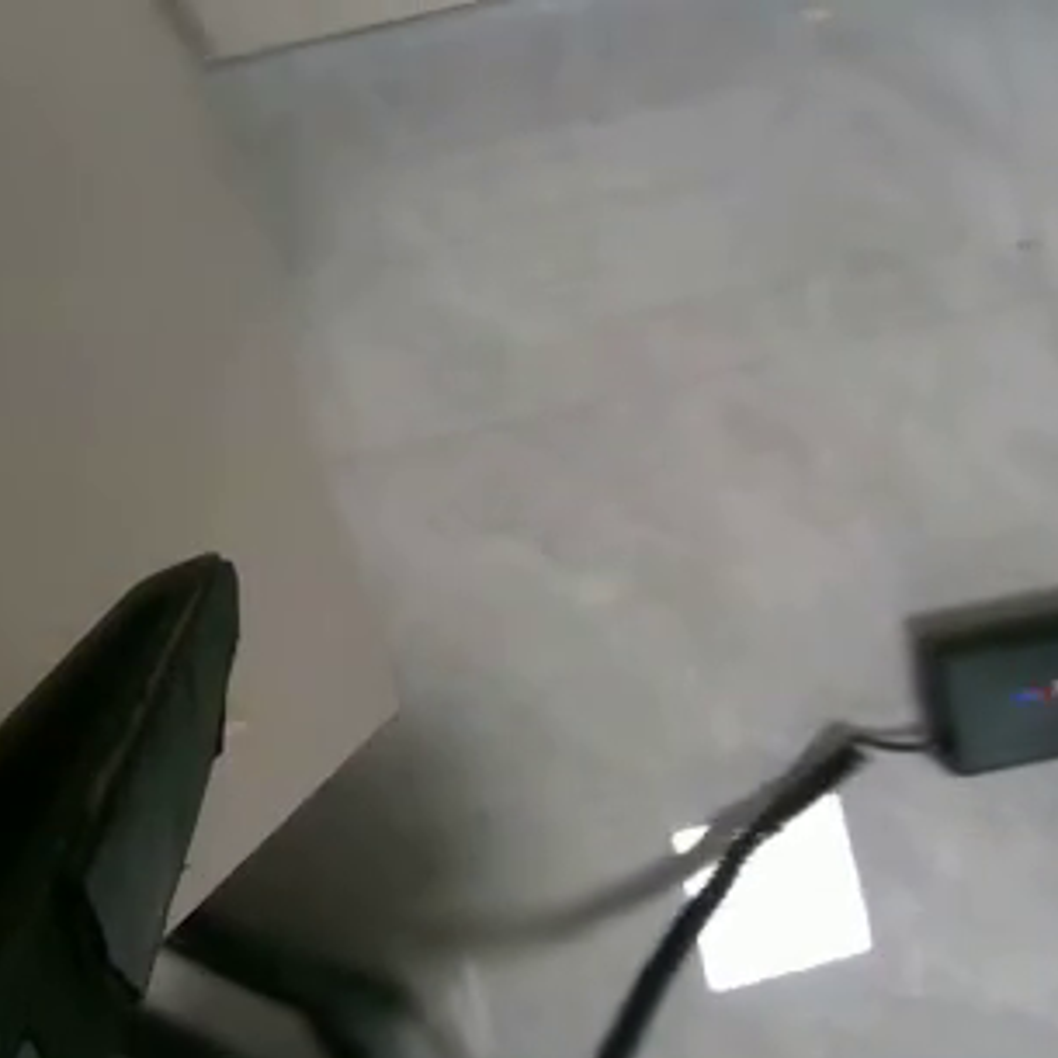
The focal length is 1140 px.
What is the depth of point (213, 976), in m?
0.591
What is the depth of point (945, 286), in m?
0.796
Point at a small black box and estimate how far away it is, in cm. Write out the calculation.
Location: (1014, 695)
Endpoints: (1003, 601), (1035, 761)
Size in pixels = sqrt((1035 - 1003)**2 + (761 - 601)**2) = 163 px
Physical size ~ 11.5 cm
Distance from the camera = focal length * physical size / size in pixels = 1140 * 11.5 / 163 = 80.4 cm
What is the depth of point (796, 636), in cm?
80.1
